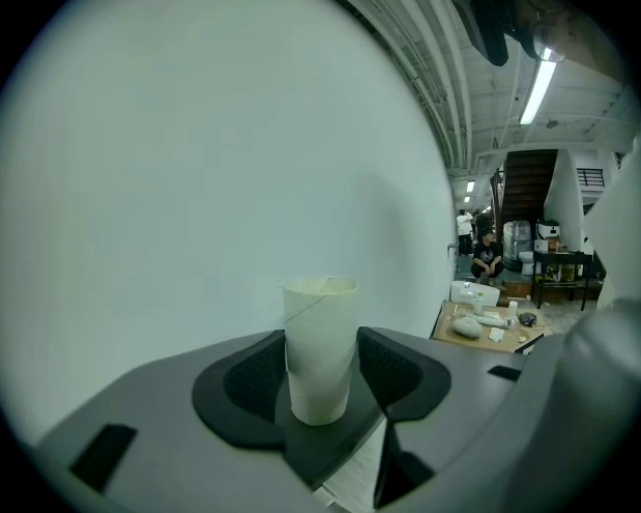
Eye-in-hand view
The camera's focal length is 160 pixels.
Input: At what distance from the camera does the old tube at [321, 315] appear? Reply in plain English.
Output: The old tube at [321, 315] sits about 7.7 cm away.
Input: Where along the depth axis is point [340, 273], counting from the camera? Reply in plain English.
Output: Roughly 19.0 cm from the viewpoint.
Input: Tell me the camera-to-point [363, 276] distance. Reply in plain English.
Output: I'd estimate 23.0 cm.
